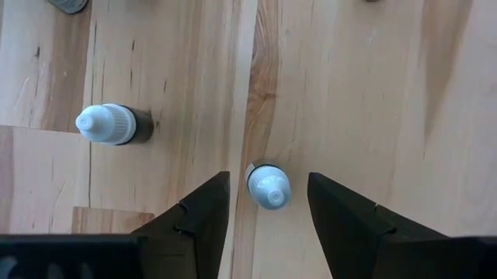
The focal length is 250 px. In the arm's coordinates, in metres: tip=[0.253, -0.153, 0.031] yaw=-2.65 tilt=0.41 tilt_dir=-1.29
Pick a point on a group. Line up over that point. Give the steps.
Group: at (267, 186)
Spot straight below the gripper: (273, 185)
Offset right in the image: about -0.005 m
Offset up in the image: about 0.001 m
Image right, in the arm's axes = (cos(yaw), sin(yaw)) = (cos(-2.65), sin(-2.65)) = (-0.882, -0.472)
Image up, in the arm's axes = (-sin(yaw), cos(yaw)) = (0.472, -0.882)
Move = offset right * image right + offset up * image up = -0.005 * (-0.882, -0.472) + 0.001 * (0.472, -0.882) = (0.005, 0.001) m
Goal = tip + move = (0.253, -0.153) + (0.005, 0.001) = (0.258, -0.152) m
Distance to move = sqrt(0.005^2 + 0.001^2) = 0.005 m
Lined up already (within 0.02 m)? 0.005 < 0.02, so yes
